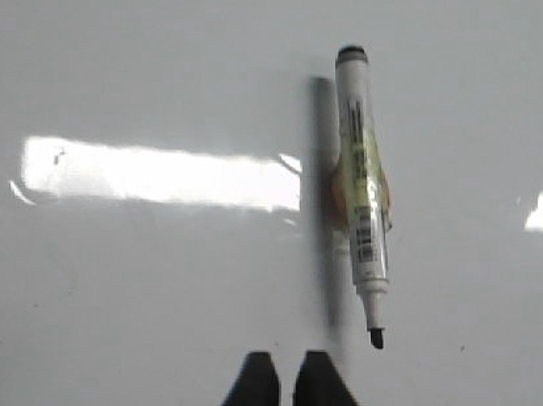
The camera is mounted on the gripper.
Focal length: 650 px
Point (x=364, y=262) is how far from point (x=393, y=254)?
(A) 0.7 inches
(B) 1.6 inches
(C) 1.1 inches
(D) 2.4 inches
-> B
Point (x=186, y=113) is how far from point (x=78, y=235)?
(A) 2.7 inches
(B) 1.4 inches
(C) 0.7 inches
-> A
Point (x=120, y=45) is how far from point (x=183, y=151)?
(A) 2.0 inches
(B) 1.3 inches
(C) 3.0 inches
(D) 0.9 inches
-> A
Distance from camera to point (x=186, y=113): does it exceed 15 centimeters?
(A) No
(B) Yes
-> B
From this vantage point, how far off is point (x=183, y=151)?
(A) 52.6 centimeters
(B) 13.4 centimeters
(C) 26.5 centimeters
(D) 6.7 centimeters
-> C
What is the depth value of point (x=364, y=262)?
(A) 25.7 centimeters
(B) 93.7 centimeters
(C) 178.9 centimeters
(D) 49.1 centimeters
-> A
